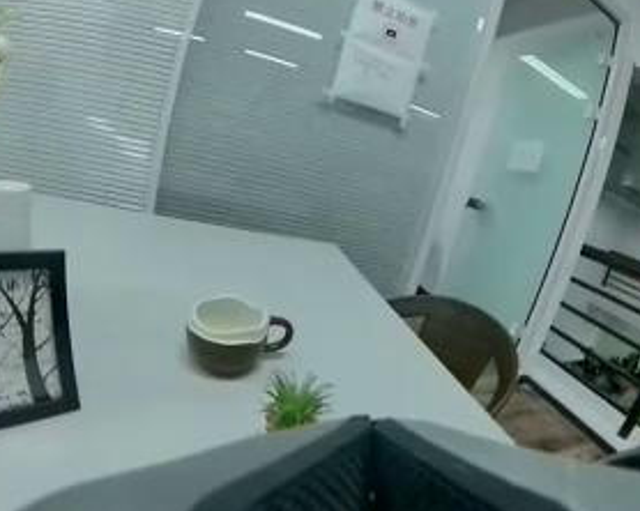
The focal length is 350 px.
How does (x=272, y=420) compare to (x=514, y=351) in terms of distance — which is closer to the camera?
(x=272, y=420)

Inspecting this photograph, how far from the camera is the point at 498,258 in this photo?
217.0cm

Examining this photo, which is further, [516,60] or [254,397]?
[516,60]

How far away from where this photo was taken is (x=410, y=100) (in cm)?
125.4

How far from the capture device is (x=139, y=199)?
3.811ft

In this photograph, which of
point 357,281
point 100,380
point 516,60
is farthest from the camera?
point 516,60

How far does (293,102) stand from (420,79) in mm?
511

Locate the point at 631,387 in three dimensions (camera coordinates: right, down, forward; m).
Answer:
(1.845, 0.830, 1.518)

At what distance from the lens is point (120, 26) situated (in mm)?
962

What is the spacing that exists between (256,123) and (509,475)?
1.256 meters

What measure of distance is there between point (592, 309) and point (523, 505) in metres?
2.743

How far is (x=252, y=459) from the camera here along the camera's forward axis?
8.0cm

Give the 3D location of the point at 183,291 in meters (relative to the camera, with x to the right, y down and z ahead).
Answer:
(-0.238, 0.062, 0.592)

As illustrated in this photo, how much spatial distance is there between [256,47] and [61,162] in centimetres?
77.5

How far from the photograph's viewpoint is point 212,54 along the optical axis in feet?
3.497

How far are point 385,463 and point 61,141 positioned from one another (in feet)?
4.531

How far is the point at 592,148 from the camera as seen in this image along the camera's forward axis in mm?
1534

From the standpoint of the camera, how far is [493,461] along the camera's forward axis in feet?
0.238

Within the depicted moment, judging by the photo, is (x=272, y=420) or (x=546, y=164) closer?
(x=272, y=420)

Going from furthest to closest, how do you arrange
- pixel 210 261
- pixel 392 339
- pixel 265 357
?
1. pixel 210 261
2. pixel 392 339
3. pixel 265 357

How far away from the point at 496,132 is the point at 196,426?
2.678 metres

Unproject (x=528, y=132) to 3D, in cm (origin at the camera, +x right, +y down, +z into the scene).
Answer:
(138.4, -84.0, 199.0)

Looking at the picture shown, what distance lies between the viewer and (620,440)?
1.323m
